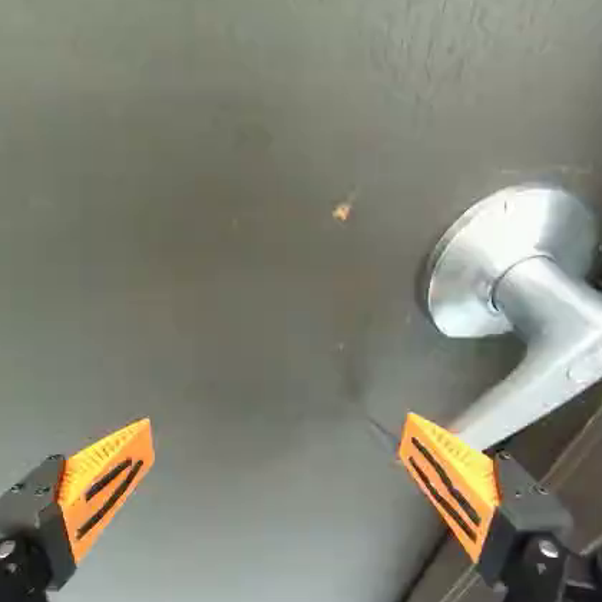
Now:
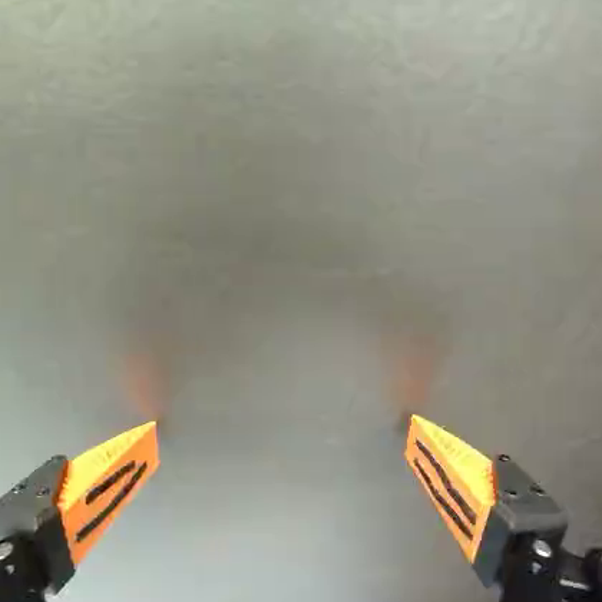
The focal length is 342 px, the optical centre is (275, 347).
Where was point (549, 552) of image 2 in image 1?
on the gripper
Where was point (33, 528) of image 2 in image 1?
on the gripper
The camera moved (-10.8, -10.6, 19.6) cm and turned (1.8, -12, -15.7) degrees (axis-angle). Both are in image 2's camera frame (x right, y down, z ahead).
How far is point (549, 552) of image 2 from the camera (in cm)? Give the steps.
In image 1: it moves with the camera, so can't triangulate
Depth ≈ 10.3 cm
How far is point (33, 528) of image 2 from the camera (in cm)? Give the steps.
In image 1: it moves with the camera, so can't triangulate
Depth ≈ 10.7 cm
